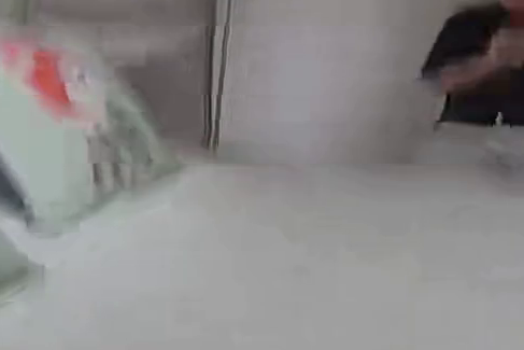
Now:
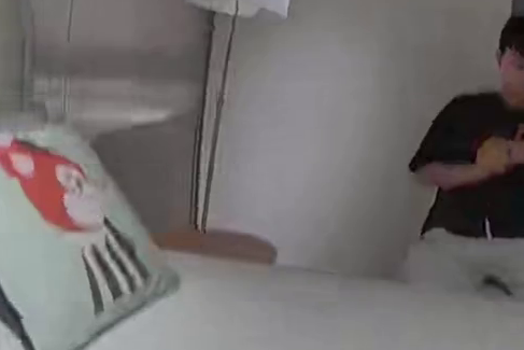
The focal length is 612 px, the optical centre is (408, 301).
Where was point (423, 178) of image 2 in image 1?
[433, 84]
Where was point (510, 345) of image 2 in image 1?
[520, 221]
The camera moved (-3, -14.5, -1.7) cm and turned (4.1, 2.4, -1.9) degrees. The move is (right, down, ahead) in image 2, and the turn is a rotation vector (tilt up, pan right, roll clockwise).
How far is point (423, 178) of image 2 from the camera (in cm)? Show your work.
Match in image 1: (433, 84)
Lens distortion: too large to triangulate
Depth ≈ 192.5 cm
